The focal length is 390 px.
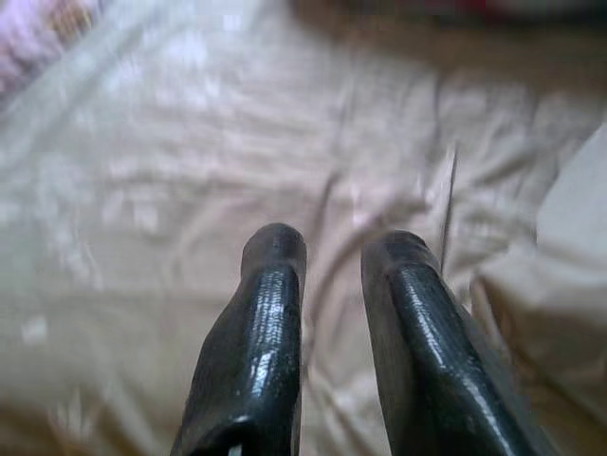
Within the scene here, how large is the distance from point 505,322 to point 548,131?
319 mm

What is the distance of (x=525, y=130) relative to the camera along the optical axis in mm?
502

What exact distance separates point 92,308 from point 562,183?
0.493 meters

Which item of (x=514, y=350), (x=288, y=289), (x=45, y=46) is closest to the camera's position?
(x=288, y=289)

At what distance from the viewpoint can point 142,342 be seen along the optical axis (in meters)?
0.339

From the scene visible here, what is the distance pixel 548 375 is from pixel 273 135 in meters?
0.376

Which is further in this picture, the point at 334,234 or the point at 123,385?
the point at 334,234

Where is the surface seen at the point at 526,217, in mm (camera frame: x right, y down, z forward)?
(246, -13, 421)

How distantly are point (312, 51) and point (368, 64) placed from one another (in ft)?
0.288

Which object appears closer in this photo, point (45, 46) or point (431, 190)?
point (431, 190)

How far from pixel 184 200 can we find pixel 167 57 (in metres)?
0.273

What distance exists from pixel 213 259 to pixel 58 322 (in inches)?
5.81

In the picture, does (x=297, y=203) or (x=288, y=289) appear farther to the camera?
(x=297, y=203)

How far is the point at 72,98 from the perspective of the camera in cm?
50.7

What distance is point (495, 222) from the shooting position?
0.416 metres

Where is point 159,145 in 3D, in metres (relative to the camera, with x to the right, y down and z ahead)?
(-0.176, -0.100, 0.467)

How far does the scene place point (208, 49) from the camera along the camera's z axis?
1.902 feet

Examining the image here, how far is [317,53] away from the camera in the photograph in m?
0.584

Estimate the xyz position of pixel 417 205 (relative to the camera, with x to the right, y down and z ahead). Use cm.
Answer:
(12.4, -2.5, 42.0)

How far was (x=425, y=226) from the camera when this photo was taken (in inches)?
16.00

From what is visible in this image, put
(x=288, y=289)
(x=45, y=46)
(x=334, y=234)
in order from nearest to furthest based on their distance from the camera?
1. (x=288, y=289)
2. (x=334, y=234)
3. (x=45, y=46)

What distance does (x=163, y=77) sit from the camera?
21.28 inches

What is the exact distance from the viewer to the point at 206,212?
16.34 inches
